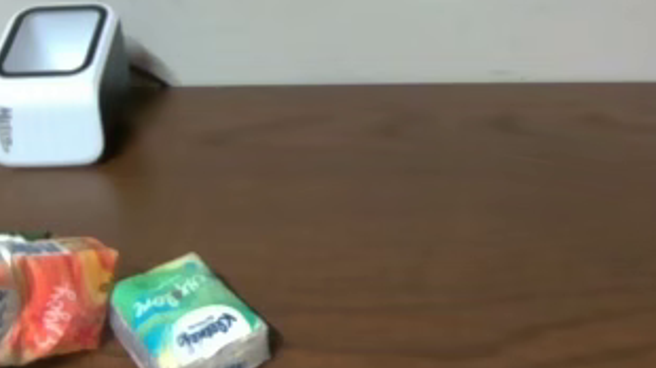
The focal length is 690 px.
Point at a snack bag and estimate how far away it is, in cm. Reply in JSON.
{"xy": [24, 290], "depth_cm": 30.8}
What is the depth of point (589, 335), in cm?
33.8
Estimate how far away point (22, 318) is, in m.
0.312
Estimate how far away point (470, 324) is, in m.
0.348
